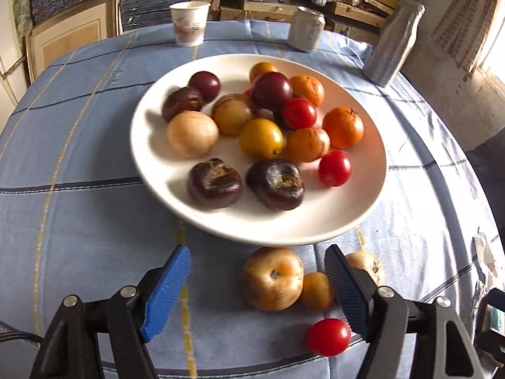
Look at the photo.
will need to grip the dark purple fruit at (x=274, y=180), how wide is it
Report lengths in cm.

4.3 centimetres or so.

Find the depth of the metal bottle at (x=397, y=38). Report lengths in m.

Its depth is about 0.267 metres.

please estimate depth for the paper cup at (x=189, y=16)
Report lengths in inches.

Roughly 10.6 inches from the viewpoint.

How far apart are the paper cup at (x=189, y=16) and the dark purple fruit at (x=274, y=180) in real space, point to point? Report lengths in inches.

13.1 inches or so.

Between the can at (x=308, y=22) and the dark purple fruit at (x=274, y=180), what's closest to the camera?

The dark purple fruit.

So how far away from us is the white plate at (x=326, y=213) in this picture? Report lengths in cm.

The white plate at (x=326, y=213) sits about 17.4 centimetres away.

